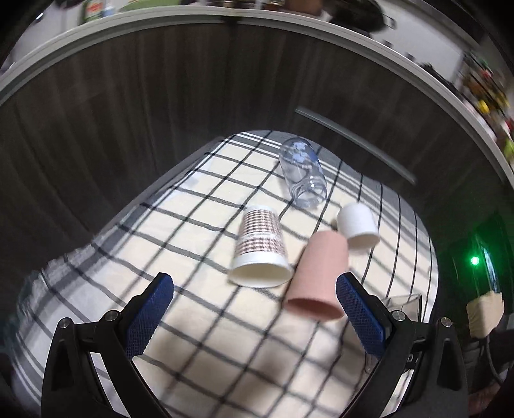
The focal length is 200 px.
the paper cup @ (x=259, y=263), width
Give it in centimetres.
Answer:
5.9
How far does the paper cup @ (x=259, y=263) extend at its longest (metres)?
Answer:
0.101
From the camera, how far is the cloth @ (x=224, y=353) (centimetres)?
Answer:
19.2
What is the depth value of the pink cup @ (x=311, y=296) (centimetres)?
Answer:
18.5
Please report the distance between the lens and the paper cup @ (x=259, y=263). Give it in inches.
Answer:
7.8
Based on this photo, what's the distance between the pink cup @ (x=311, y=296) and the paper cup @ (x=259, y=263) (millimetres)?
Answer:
64
